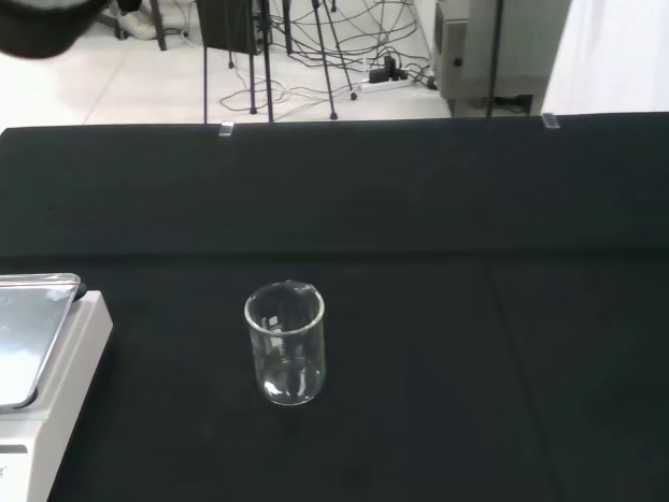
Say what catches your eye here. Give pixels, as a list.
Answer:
- beaker (285, 342)

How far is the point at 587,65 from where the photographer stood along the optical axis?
1553mm

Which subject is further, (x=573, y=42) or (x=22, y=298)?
(x=573, y=42)

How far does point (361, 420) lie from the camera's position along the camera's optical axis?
1.915 feet

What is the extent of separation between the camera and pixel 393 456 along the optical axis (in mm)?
556

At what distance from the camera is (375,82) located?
2.716m

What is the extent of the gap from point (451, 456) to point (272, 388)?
16.5 cm

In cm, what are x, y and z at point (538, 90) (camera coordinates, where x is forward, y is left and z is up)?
(227.1, -70.1, 55.2)

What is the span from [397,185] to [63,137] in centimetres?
49.3

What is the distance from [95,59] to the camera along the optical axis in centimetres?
292.6

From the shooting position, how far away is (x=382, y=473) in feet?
1.786

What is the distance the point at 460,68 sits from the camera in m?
2.253

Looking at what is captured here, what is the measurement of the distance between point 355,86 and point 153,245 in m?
2.057

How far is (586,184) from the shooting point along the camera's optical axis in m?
0.885

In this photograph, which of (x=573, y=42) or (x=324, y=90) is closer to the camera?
(x=573, y=42)

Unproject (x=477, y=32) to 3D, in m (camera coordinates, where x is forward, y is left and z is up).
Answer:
(2.170, -0.468, 0.719)

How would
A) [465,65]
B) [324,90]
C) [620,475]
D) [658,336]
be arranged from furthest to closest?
[324,90] > [465,65] > [658,336] > [620,475]

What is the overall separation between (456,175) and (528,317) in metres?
0.276
